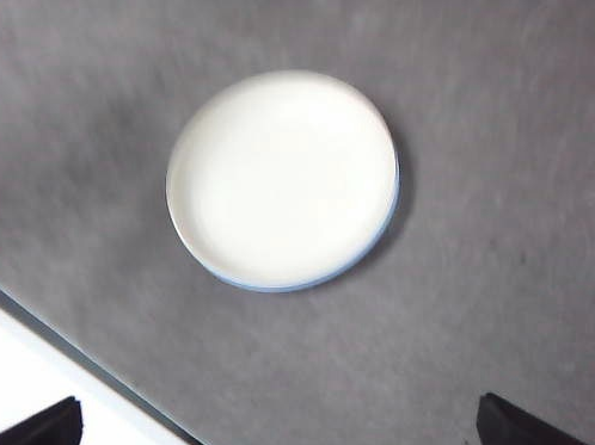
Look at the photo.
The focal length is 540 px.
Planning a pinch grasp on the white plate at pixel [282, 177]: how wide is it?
The white plate at pixel [282, 177] is approximately 8.3in in width.

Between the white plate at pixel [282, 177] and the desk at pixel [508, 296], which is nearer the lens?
Of the desk at pixel [508, 296] and the white plate at pixel [282, 177], the lower depth value goes to the desk.

